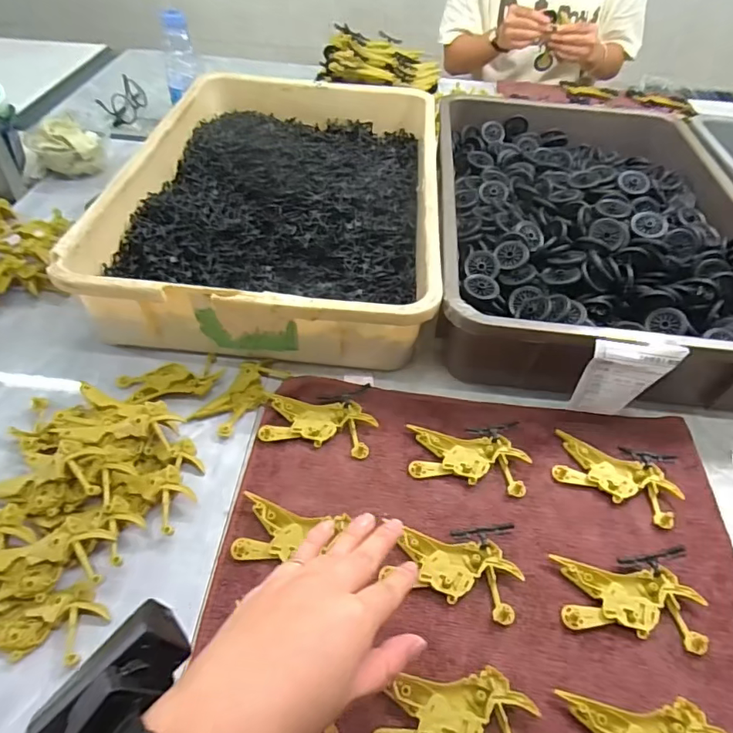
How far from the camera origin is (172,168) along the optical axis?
648 millimetres

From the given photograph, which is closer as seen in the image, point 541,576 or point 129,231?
point 541,576

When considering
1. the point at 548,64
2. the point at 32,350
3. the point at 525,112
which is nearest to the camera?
the point at 32,350

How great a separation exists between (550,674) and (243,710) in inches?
8.90

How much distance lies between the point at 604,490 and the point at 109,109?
921 mm

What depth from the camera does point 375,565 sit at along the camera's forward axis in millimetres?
301

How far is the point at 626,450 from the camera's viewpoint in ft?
1.448

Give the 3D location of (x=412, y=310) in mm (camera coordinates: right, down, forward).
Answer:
(40, -49, 435)

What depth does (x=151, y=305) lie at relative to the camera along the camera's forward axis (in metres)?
0.452

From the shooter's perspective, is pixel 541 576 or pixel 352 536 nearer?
pixel 352 536

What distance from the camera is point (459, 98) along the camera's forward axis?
2.434ft

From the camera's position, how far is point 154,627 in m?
0.240

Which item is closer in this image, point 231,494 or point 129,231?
point 231,494

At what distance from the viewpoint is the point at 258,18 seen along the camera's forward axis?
2.138m

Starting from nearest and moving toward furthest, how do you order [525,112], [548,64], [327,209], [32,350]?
[32,350] < [327,209] < [525,112] < [548,64]

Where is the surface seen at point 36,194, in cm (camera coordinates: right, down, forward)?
(-46.4, -24.3, 69.7)

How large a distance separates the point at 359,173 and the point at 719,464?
515mm

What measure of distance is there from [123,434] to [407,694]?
0.961 feet

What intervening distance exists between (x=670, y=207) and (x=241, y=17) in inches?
87.13

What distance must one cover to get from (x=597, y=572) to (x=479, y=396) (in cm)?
19.0

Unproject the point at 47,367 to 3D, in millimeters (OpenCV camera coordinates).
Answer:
(-327, 1, 508)

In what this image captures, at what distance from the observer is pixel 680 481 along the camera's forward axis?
0.431 metres

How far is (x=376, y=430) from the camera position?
0.451 m
